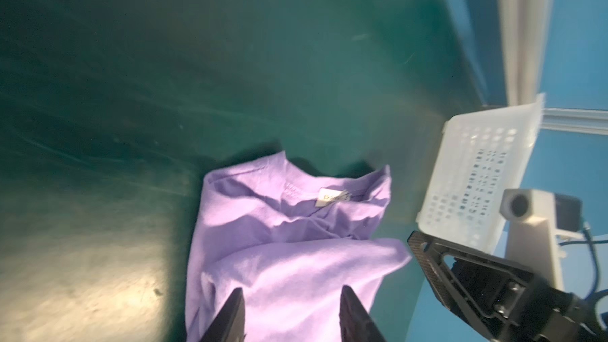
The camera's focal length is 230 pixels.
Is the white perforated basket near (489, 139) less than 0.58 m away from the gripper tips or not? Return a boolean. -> True
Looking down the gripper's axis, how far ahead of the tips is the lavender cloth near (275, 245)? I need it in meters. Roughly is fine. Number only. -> 0.06
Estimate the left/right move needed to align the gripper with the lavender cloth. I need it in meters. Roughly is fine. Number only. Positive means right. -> -0.01
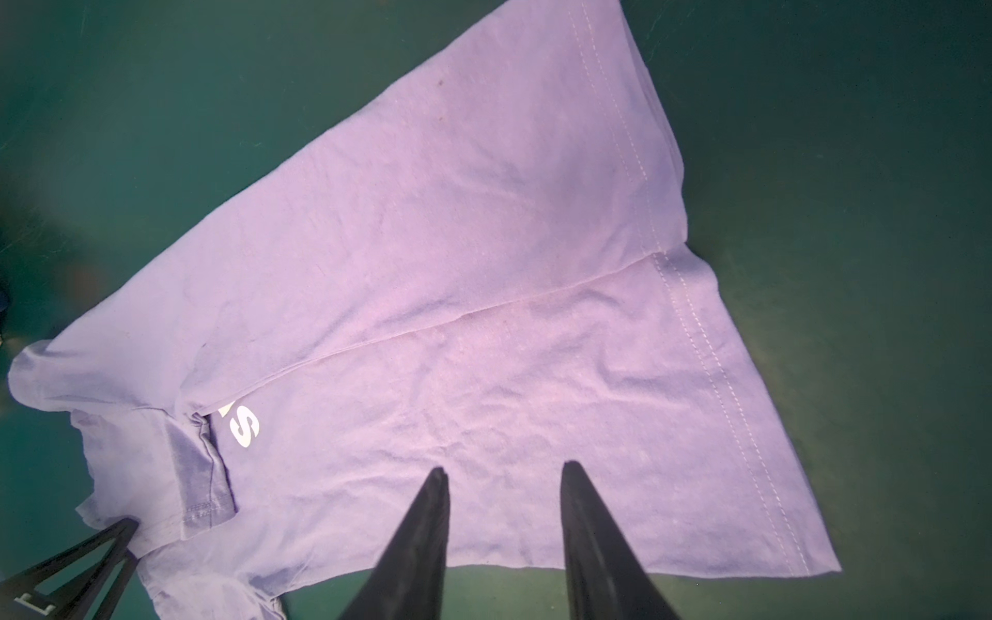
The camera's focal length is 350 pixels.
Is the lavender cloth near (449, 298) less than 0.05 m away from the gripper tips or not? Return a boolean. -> False
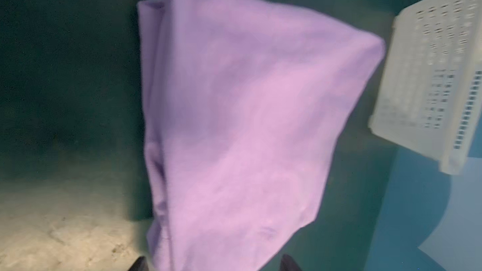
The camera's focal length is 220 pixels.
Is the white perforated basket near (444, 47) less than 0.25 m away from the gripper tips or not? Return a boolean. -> False
